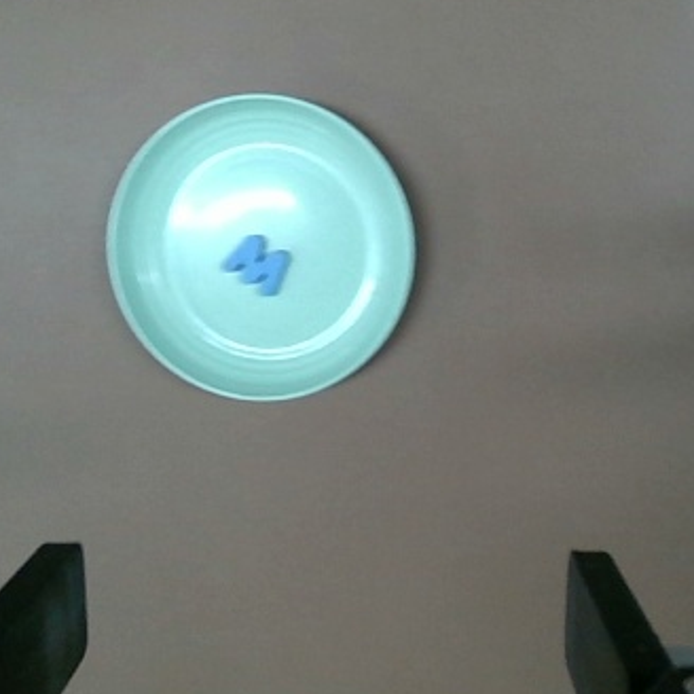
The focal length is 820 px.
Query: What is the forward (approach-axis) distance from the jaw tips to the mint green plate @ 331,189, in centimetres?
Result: 38.8 cm in the pointing direction.
